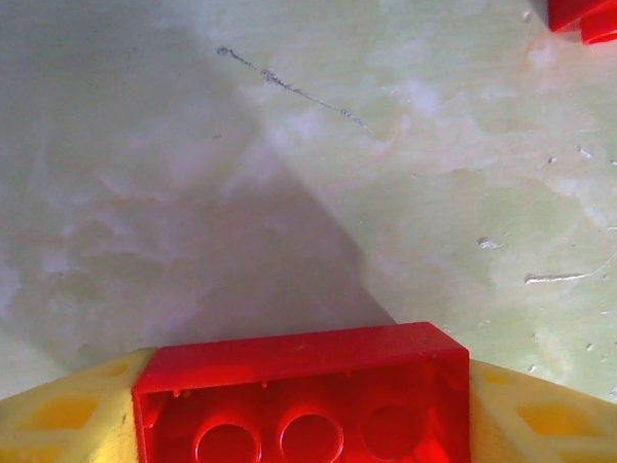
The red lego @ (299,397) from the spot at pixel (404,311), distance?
approx. 3.7 centimeters
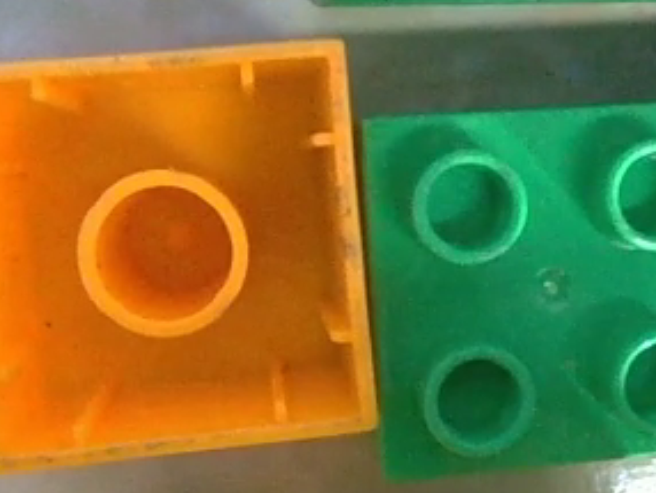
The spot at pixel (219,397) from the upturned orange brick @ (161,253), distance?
approx. 1.5 centimeters
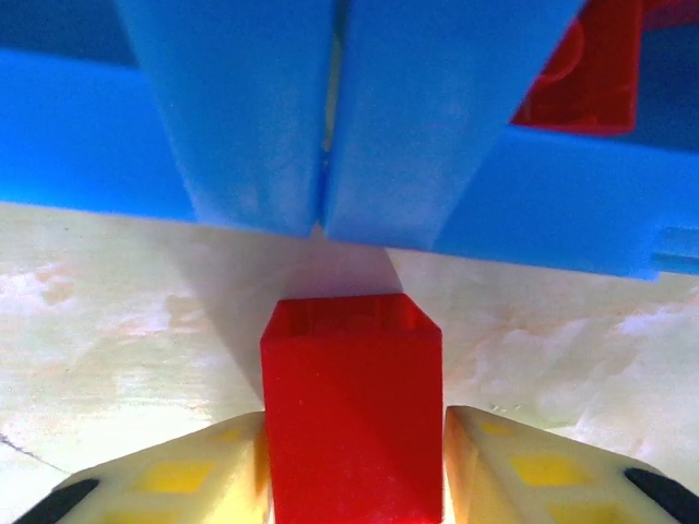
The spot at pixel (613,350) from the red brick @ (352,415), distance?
approx. 7.8 centimeters
